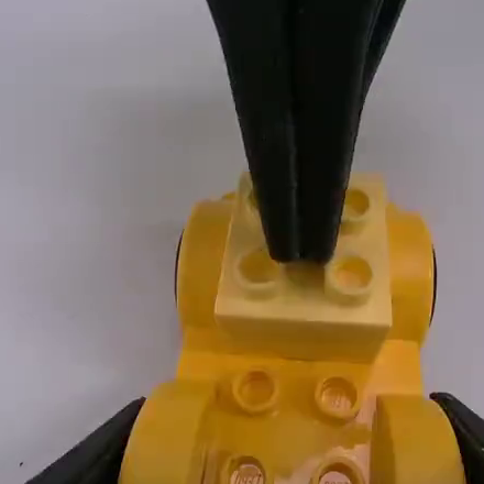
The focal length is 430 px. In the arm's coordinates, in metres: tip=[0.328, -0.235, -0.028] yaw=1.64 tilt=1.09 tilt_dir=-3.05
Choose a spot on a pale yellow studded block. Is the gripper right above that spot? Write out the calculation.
Pale yellow studded block: pixel (304, 328)
Spot straight below the gripper: (291, 419)
Offset right in the image ≈ 0.004 m
Offset up in the image ≈ 0.009 m
Image right, in the arm's axes = (cos(yaw), sin(yaw)) = (cos(1.64), sin(1.64)) = (-0.069, 0.998)
Image up, in the arm's axes = (-sin(yaw), cos(yaw)) = (-0.998, -0.069)
Move = offset right × image right + offset up × image up = 0.004 × (-0.069, 0.998) + 0.009 × (-0.998, -0.069) = (-0.009, 0.003) m
Goal = tip + move = (0.328, -0.235) + (-0.009, 0.003) = (0.319, -0.232) m
Distance to move = √((-0.009)² + 0.003²) = 0.009 m
Lined up (within 0.02 m)? 0.009 < 0.02, so yes
